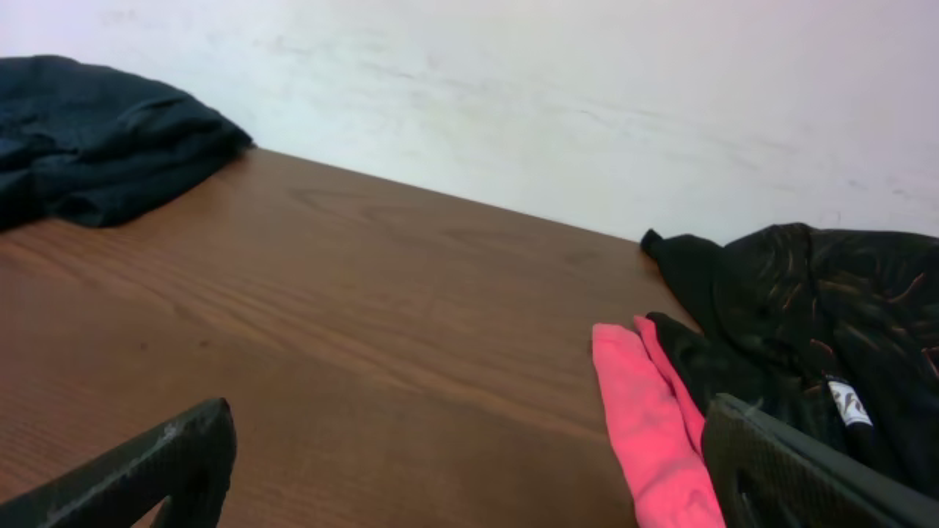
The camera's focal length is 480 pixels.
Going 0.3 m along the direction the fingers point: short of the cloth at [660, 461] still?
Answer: No.
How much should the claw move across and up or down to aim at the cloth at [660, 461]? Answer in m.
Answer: Right 0.124 m, down 0.170 m.
